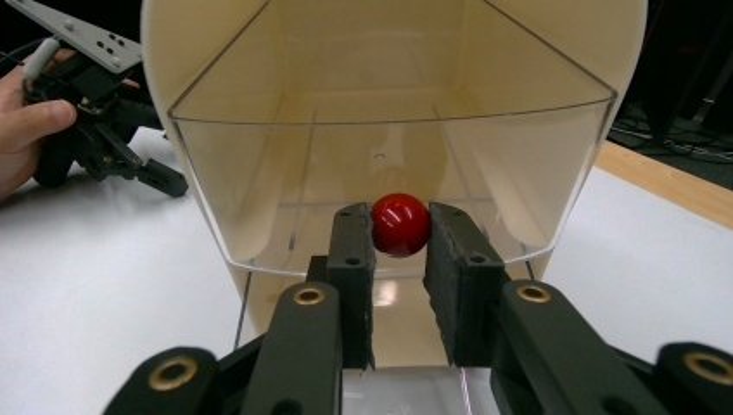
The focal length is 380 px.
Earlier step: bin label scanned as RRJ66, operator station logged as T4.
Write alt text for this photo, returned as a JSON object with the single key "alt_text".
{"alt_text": "A black robotic gripper holds a shiny red ball in front of a cream container with a clear front, on a white table."}
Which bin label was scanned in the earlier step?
The scanned bin label was RRJ66.
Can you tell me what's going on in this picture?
A dark gripper is holding a glossy red ball in front of a cream-coloured bin with a transparent front, while a hand holds another black device at the left.
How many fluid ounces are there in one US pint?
16 US fluid ounces
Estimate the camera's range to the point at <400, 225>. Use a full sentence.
The photo places the point at <400, 225> at a depth of 9.8 cm.
